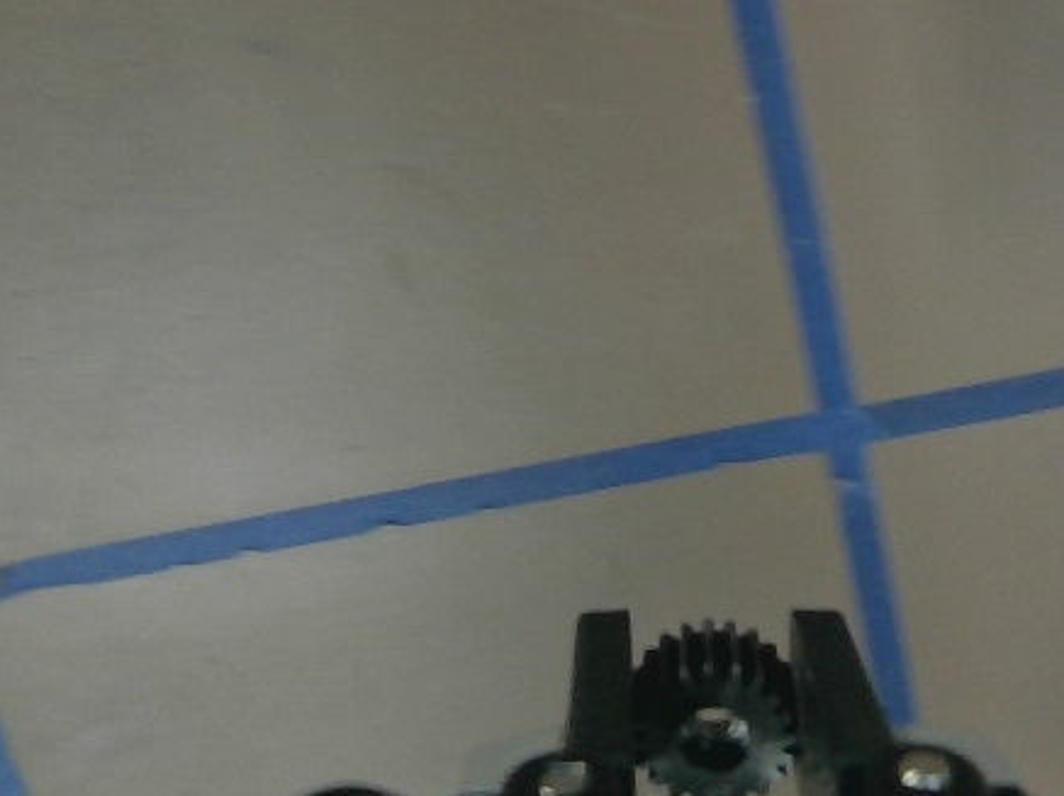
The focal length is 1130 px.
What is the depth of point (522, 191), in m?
0.260
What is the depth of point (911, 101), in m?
0.253
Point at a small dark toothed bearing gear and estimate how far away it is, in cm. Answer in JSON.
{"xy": [709, 687], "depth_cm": 13.5}
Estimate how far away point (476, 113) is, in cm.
25.6
